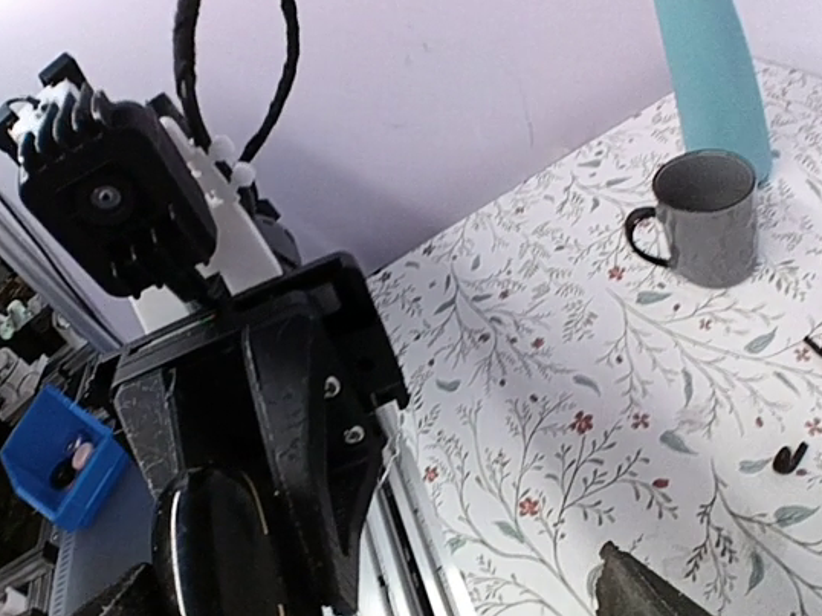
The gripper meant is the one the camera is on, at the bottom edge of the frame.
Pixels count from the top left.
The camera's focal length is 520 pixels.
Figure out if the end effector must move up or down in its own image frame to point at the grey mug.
up
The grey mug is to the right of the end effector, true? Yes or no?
yes
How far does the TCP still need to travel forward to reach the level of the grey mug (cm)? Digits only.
33.1
